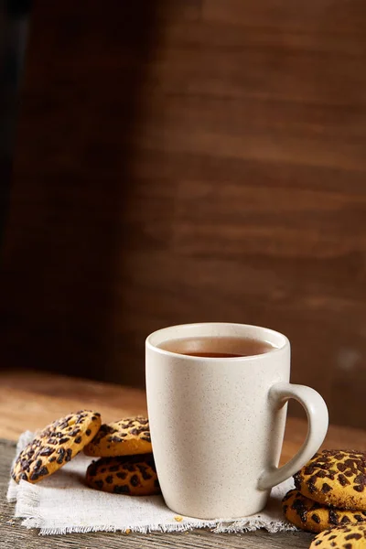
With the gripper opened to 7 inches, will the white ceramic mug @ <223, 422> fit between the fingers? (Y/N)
Y
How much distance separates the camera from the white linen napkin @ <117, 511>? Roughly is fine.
69 centimetres
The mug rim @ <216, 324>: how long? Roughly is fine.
8 centimetres
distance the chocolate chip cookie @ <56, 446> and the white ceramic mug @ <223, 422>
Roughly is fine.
11 centimetres
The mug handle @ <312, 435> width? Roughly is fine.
3 centimetres
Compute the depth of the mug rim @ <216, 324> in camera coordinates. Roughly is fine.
72 centimetres
